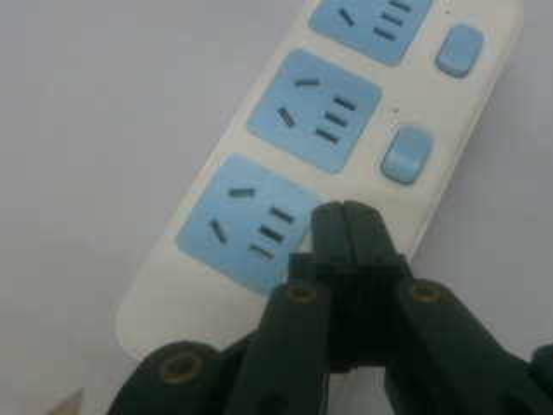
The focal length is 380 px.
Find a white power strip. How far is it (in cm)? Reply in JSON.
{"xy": [353, 123], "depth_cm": 12.0}
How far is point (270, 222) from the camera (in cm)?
11.3
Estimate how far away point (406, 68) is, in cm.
12.3
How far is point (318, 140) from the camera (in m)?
0.118
